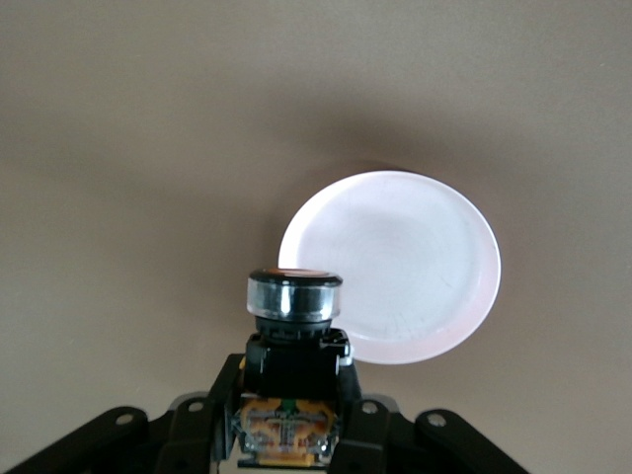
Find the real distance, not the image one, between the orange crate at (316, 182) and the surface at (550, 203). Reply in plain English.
I don't see the orange crate anywhere in the frame.
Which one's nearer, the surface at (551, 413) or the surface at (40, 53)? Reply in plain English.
That's the surface at (40, 53).
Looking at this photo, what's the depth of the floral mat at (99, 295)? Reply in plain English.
I can't find the floral mat in this picture.
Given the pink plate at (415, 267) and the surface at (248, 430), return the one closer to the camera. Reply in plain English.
The surface at (248, 430).
